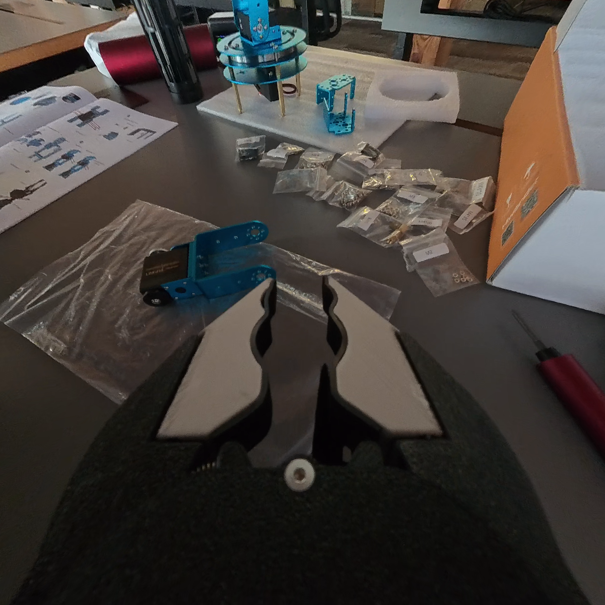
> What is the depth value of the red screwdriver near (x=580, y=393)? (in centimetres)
14.9
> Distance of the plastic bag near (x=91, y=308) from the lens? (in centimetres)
23.0
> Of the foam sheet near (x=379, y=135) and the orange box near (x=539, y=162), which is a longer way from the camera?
foam sheet
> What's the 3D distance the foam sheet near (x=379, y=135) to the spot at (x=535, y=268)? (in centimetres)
25.7
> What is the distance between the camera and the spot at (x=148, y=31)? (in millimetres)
391
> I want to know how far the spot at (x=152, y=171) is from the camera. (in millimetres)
347
